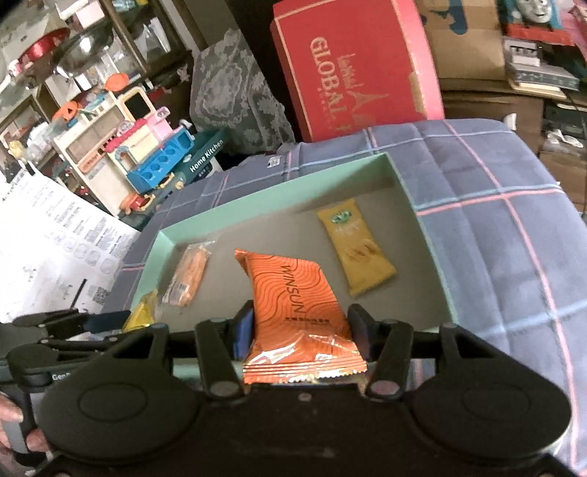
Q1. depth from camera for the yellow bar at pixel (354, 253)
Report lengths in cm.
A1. 30 cm

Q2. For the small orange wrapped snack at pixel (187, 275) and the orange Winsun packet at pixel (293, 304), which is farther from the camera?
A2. The small orange wrapped snack

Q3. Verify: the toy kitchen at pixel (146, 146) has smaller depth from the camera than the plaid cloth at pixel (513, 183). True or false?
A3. False

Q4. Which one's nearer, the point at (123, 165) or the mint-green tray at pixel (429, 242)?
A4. The mint-green tray at pixel (429, 242)

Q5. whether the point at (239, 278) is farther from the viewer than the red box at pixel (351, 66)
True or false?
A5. False

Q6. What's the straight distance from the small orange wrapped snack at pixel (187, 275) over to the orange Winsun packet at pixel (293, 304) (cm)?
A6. 28 cm

